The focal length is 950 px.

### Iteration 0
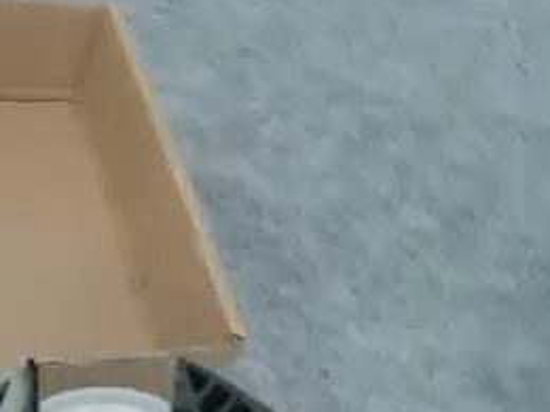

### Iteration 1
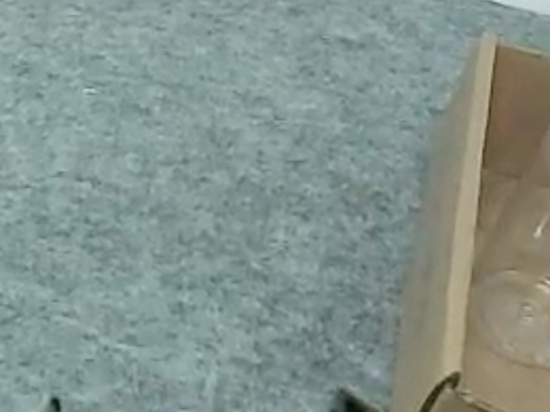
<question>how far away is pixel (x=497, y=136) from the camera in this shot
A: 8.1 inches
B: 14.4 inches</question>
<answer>B</answer>
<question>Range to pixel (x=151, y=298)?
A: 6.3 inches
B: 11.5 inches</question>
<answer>B</answer>
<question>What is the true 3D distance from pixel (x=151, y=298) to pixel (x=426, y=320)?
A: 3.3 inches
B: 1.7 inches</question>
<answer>A</answer>
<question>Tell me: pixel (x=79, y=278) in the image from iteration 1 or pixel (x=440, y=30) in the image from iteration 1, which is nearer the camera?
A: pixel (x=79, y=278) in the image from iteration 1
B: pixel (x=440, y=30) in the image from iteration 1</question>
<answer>A</answer>
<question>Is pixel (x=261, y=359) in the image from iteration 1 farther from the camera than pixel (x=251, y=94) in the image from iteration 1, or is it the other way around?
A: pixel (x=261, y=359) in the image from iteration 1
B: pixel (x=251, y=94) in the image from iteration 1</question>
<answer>B</answer>
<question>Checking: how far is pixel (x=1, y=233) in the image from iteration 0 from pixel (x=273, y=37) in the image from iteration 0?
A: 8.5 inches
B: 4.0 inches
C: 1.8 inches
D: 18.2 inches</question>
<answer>A</answer>
